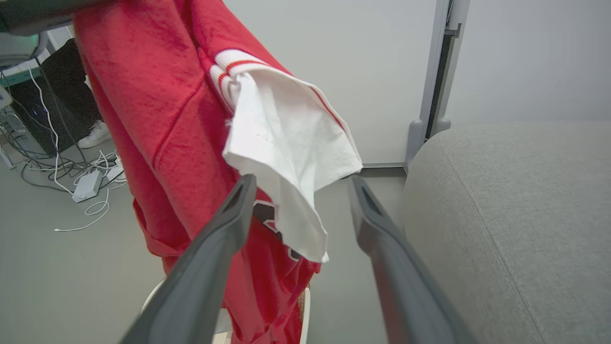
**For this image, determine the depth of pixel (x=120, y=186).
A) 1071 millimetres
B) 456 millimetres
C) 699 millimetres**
A)

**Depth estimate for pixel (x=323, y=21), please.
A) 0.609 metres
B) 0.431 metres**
A)

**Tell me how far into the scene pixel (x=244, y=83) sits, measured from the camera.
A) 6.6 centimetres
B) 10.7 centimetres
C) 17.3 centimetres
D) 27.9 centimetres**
B)

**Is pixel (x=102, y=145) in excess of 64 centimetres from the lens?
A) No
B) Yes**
B)

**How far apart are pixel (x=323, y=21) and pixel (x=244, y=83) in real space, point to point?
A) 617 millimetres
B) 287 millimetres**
A)

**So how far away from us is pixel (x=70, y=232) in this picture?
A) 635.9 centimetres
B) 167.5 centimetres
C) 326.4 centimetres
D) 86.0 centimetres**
D)

